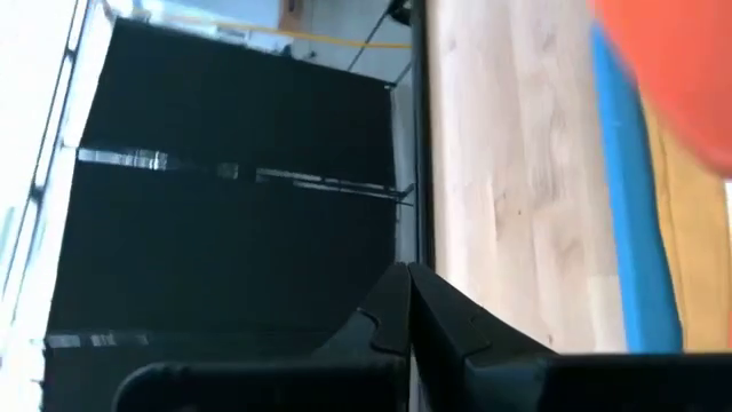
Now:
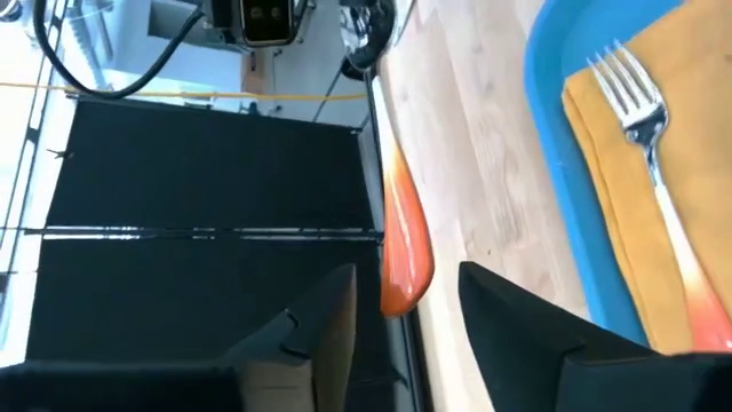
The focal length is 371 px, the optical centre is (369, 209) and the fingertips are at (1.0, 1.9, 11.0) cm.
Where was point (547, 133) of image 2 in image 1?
[607, 92]
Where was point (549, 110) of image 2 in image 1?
[615, 67]
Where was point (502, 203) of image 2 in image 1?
[542, 162]
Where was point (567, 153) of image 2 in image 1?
[625, 114]
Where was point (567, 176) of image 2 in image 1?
[621, 138]
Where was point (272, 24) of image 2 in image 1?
out of view
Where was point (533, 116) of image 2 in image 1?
[595, 75]
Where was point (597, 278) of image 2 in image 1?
[634, 251]
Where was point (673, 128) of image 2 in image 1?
out of view
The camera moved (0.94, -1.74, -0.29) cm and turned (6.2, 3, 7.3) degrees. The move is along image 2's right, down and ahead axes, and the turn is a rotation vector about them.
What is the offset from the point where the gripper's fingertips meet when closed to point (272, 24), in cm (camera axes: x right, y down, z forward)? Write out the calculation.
Match in image 1: out of view, so can't triangulate
Depth by eye ≈ 27.8 cm
Right of the camera = (x - centre x) · depth / focal length = (272 - 369) · 27.8 / 371 = -7.3 cm
Down from the camera = (y - centre y) · depth / focal length = (24 - 209) · 27.8 / 371 = -13.9 cm
Offset = (right, down, depth) - fingertips = (-7.3, -13.9, 27.8) - (1.0, 1.9, 11.0) = (-8.3, -15.8, 16.8) cm
Would closing now pinch that exact spot? no
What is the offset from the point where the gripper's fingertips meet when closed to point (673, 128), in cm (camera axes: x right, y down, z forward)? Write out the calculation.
Match in image 1: out of view, so can't triangulate
Depth by eye ≈ 20.9 cm
Right of the camera ≈ 17.4 cm
Down from the camera ≈ -4.6 cm
Offset = (right, down, depth) - fingertips = (17.4, -4.6, 20.9) - (1.0, 1.9, 11.0) = (16.4, -6.5, 9.9) cm
Would closing now pinch that exact spot? no
